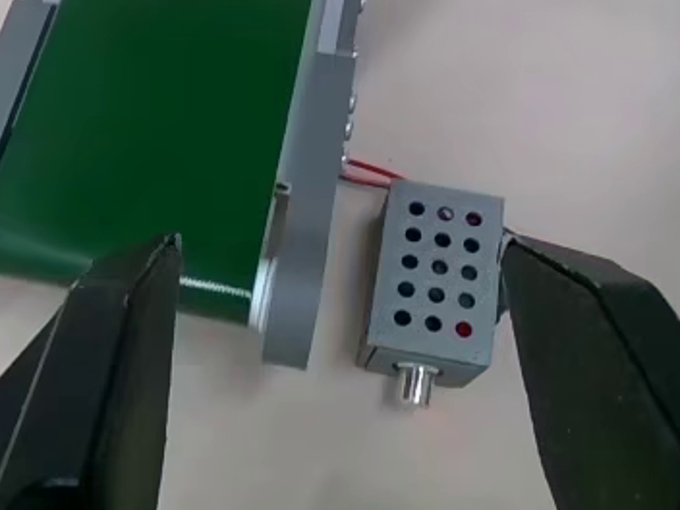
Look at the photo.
What depth does the camera see point 286,292 at?
201 millimeters.
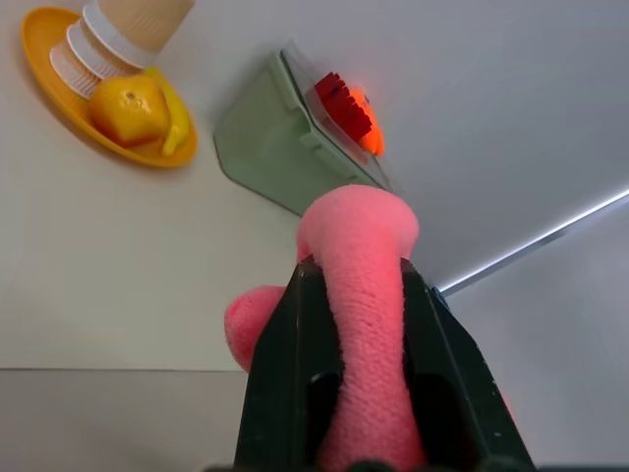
What depth does the camera see point 279,96 at?
500 millimeters.
